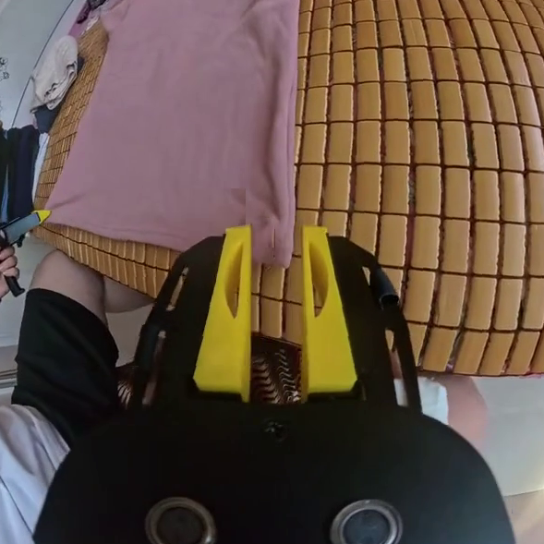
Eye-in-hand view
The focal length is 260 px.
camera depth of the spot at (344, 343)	7 centimetres.
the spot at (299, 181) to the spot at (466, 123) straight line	14 centimetres.
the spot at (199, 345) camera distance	7 centimetres.
